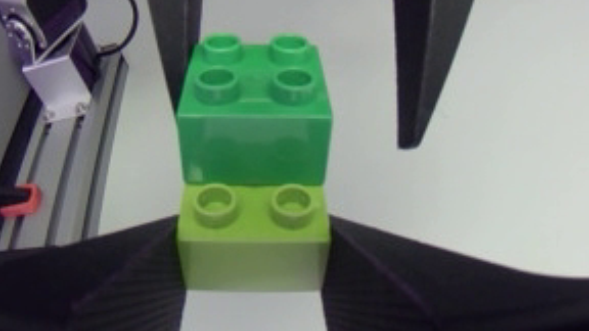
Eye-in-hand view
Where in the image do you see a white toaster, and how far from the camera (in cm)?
I don't see any white toaster in this image.
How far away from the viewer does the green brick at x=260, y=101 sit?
About 10.4 centimeters.
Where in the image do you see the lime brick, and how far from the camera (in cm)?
x=252, y=227, 9.9 centimeters
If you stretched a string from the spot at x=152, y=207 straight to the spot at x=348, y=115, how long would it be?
About 19.1 centimeters.
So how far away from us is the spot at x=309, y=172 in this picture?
About 10.8 centimeters.
